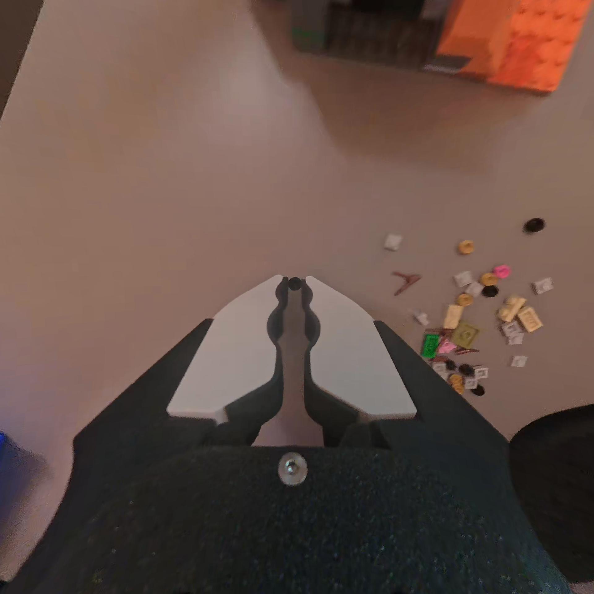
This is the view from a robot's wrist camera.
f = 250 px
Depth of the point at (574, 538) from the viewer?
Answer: The camera is 19.5 cm from the point at (574, 538).
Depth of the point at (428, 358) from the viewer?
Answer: The camera is 17.4 cm from the point at (428, 358).
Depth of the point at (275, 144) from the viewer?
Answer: The camera is 13.6 cm from the point at (275, 144).
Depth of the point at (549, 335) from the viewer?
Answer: The camera is 16.4 cm from the point at (549, 335).
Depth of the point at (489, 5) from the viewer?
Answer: The camera is 9.0 cm from the point at (489, 5).
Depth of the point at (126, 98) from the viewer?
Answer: The camera is 13.2 cm from the point at (126, 98).
